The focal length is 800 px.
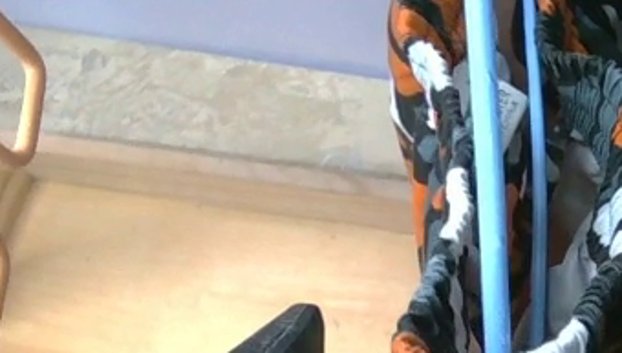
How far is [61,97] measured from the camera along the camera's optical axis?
2.330 feet

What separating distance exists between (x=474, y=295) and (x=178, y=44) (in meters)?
0.622

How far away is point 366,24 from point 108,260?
0.256m

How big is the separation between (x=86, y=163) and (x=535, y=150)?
51.6 cm

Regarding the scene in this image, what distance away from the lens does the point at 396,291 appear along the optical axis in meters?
0.552

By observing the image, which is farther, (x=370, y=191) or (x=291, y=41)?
(x=291, y=41)

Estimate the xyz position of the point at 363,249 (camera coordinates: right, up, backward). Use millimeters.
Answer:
(39, -53, -574)

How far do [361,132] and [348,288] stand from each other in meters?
0.134

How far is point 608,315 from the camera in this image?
116 mm

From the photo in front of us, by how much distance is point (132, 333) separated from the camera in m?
0.581

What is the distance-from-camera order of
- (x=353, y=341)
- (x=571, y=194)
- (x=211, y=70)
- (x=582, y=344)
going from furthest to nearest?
(x=211, y=70) > (x=353, y=341) > (x=571, y=194) > (x=582, y=344)

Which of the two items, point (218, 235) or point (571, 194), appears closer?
point (571, 194)

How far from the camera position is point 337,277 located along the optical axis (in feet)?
1.864

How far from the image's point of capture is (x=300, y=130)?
0.645 metres

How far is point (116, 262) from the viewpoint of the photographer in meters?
0.612

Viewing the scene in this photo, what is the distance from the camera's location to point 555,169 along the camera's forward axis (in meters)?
0.142

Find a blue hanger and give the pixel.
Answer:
(483, 152)

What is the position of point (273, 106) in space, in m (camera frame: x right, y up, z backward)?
(-0.026, 0.055, -0.663)
